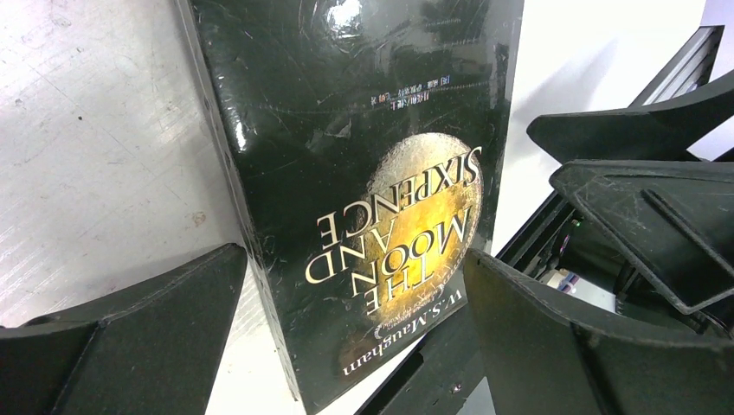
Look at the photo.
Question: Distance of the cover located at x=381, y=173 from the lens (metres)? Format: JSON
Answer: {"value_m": 0.155}

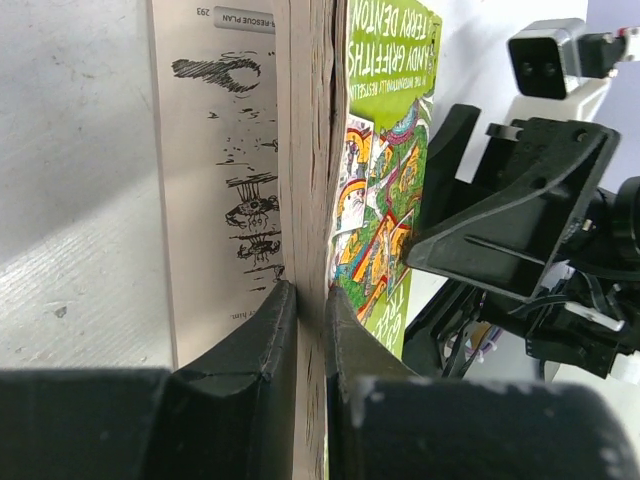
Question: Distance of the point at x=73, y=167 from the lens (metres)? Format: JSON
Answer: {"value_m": 0.169}

